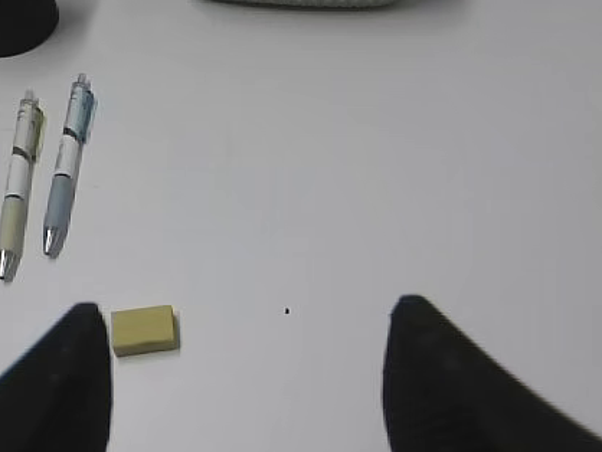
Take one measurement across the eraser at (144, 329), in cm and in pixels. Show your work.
Actual span ≈ 2.3 cm
Edges: (142, 309), (147, 353)
Span in the image = sqrt((147 - 142)^2 + (353 - 309)^2) = 44 px
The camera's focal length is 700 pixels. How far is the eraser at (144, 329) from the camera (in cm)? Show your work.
Distance = focal length * actual span / span in the image = 700 * 2.3 / 44 = 36.6 cm
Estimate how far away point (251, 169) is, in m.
0.44
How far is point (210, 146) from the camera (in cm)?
44.9
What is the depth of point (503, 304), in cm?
37.7
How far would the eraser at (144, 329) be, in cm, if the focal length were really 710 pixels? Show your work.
Distance = focal length * actual span / span in the image = 710 * 2.3 / 44 = 37.1 cm
